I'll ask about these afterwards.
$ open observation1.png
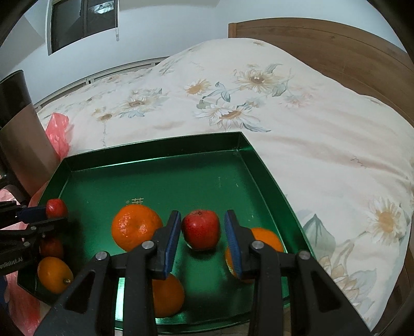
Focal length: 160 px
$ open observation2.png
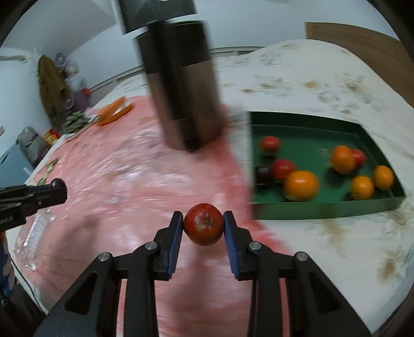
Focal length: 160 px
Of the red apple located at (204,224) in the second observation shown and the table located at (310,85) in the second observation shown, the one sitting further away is the table.
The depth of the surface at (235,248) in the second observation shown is 7.4 centimeters.
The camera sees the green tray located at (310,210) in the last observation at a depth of 14.2 centimeters.
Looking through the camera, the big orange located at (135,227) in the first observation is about 10.8 centimeters away.
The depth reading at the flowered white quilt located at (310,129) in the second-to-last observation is 25.1 centimeters.
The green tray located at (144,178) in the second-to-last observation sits 20.0 centimeters from the camera.
